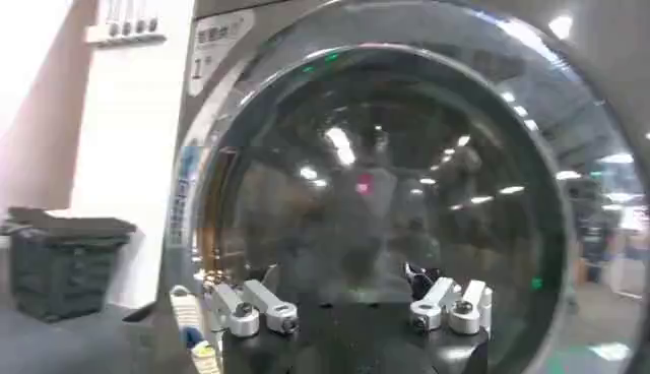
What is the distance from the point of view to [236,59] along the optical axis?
488 mm

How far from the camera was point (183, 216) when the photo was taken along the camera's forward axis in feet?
1.49

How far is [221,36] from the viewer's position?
50.2cm

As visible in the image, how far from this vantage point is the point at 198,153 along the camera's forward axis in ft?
1.46

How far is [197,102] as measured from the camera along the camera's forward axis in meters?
0.52

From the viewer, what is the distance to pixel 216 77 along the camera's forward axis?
50.3 cm
